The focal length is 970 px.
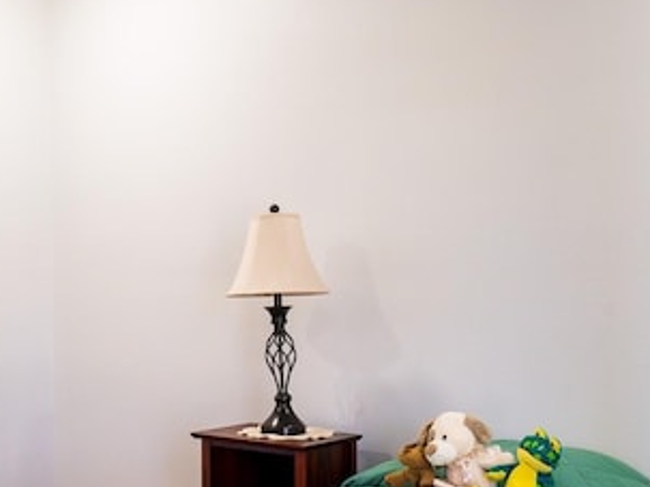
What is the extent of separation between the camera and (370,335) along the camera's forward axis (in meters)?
3.40

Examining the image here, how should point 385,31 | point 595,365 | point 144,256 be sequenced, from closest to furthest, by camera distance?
point 595,365
point 385,31
point 144,256

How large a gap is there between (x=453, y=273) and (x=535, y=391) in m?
0.47

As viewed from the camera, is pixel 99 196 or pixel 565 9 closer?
pixel 565 9

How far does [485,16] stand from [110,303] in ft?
6.59

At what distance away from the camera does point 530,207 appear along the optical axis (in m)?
3.05

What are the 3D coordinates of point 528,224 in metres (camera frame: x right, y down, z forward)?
(0.63, -0.06, 3.06)

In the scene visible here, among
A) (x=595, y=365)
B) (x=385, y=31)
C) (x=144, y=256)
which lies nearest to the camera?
(x=595, y=365)

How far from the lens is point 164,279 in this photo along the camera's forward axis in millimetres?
4001

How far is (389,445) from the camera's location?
10.9ft

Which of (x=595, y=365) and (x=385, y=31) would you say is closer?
(x=595, y=365)

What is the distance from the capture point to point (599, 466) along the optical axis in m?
2.70

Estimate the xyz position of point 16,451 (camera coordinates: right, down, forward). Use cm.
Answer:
(-138, 93, 420)

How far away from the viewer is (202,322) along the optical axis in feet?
12.7

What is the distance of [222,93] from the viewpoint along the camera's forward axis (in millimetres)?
3861

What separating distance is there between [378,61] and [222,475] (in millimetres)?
1541

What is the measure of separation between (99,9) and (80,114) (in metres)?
0.46

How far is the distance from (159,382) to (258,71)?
133cm

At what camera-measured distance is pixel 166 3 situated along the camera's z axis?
4.06 meters

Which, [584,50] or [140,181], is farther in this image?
[140,181]

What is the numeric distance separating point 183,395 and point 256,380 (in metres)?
0.39

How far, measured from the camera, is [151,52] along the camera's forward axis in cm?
410

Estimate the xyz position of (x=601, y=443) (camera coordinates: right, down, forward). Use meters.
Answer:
(0.82, 0.60, 2.88)
